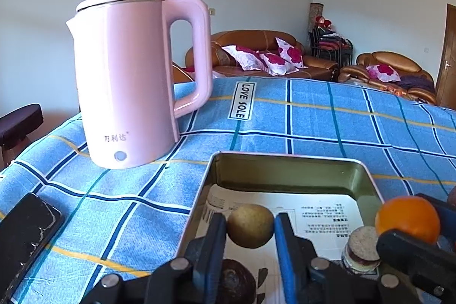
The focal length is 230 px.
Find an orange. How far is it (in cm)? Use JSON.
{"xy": [408, 218], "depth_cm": 8.6}
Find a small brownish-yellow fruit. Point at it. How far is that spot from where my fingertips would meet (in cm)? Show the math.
Where the fingertips would meet: at (249, 221), depth ≈ 13.1 cm
Small brownish-yellow fruit: at (250, 225), depth ≈ 11.7 cm
Forward = object depth − fingertip depth = 11.7 − 13.1 = -1.4 cm
Right of the fingertips ≈ 0.0 cm
Down from the fingertips ≈ -0.2 cm
Straight-line distance = √(forward² + right² + down²) = √((-1.4)² + 0.0² + (-0.2)²) = 1.4 cm
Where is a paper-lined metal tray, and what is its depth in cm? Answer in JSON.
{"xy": [287, 163], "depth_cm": 22.3}
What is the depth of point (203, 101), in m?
0.308
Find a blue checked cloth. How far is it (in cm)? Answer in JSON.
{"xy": [332, 126], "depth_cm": 35.1}
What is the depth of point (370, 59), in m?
3.157
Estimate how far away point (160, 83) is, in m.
0.262
